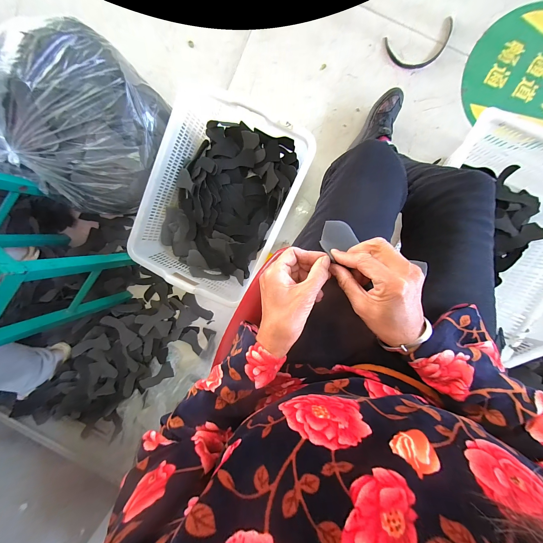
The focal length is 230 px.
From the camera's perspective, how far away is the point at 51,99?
0.559 meters

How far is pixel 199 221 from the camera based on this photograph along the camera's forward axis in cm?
76.3

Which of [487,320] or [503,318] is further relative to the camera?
[503,318]

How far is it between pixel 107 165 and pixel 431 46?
999 mm

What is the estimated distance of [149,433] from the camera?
0.271 m

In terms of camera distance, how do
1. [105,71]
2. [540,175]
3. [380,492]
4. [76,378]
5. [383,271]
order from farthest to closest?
1. [76,378]
2. [540,175]
3. [105,71]
4. [383,271]
5. [380,492]

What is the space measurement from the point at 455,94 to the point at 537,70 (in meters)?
0.212

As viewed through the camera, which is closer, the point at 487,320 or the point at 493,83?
the point at 487,320

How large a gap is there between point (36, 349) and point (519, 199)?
159.9cm

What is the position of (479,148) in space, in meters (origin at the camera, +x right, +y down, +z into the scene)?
(0.589, -0.348, 0.657)

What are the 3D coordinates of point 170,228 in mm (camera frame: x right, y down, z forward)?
(-351, -150, 802)

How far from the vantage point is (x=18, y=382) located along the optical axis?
71.7cm

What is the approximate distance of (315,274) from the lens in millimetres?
256

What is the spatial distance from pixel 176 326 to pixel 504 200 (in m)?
1.136

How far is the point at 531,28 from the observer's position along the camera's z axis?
64.8cm

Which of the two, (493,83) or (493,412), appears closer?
(493,412)

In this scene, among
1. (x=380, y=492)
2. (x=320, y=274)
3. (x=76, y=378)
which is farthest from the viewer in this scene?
(x=76, y=378)

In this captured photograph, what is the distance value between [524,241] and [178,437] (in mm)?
971

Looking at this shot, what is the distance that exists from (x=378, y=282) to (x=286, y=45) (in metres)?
0.864

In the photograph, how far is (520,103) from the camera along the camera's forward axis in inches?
26.76

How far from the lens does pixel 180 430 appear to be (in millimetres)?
260

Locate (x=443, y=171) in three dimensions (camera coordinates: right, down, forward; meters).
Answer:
(0.288, -0.168, 0.389)

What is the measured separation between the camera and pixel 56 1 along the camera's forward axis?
2.562ft
